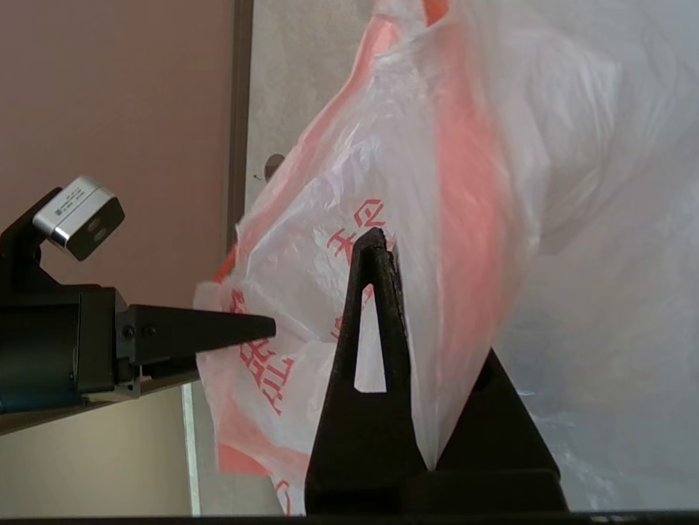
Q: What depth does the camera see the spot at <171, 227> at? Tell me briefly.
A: Around 780 mm.
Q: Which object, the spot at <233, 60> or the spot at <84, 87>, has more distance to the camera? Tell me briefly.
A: I think the spot at <233, 60>.
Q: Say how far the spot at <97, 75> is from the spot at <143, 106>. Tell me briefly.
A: Best guess: 73 mm.
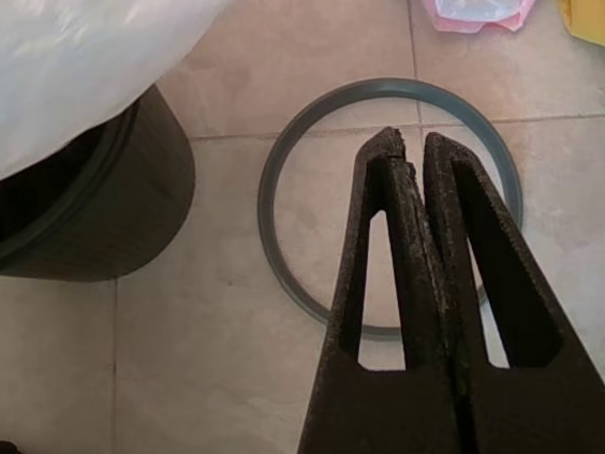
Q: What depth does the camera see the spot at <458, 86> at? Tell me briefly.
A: Around 679 mm.
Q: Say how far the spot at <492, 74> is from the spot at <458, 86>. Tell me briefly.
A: Best guess: 38 mm.
